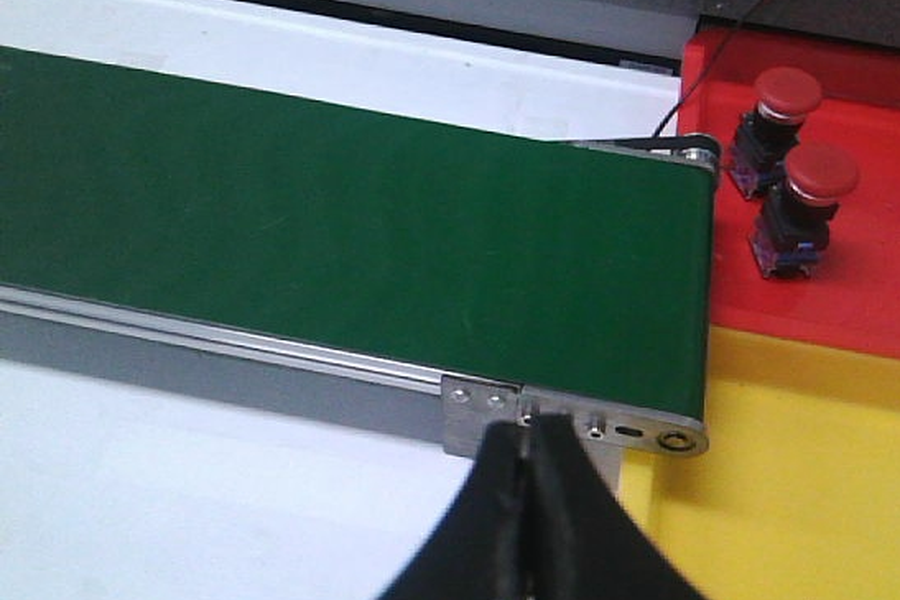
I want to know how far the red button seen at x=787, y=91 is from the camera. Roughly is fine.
457 millimeters or so.
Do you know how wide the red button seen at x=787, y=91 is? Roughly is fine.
Just about 36 millimeters.
